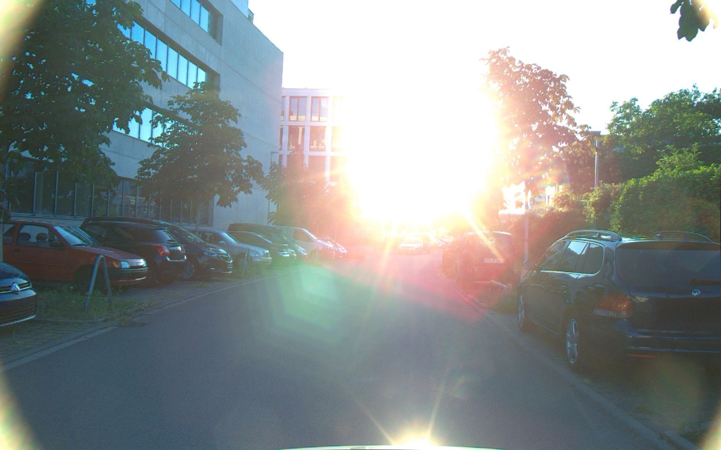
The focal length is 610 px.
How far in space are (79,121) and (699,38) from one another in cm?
841

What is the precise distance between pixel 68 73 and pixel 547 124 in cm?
895

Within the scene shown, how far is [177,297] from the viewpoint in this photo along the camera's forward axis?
514 inches

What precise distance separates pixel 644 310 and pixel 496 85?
820 centimetres

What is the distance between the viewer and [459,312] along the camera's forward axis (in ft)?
37.3

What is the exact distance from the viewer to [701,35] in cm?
406

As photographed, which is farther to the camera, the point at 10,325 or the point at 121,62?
the point at 121,62

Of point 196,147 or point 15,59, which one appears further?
point 196,147

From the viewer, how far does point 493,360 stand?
7221 millimetres

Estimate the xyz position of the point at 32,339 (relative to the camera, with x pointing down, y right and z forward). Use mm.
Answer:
(1492, -4411, 8015)

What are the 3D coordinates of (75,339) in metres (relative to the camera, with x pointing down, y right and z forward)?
(1.51, -3.89, 8.11)

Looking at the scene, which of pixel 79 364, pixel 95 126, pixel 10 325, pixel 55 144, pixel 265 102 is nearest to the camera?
pixel 79 364

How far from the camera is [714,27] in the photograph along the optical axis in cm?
397

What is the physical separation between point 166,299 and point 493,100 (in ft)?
25.9

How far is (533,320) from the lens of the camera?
8.85 meters

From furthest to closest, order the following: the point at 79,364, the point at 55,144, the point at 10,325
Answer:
the point at 55,144, the point at 10,325, the point at 79,364

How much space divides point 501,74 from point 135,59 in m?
7.30

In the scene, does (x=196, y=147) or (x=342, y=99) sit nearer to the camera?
(x=196, y=147)

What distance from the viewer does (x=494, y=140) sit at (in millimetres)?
12239

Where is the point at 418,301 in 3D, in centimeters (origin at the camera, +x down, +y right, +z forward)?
(168, 113, 1328)

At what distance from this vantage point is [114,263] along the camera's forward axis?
12207 millimetres

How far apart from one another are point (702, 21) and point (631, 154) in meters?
26.7

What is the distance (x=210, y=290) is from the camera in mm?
14943
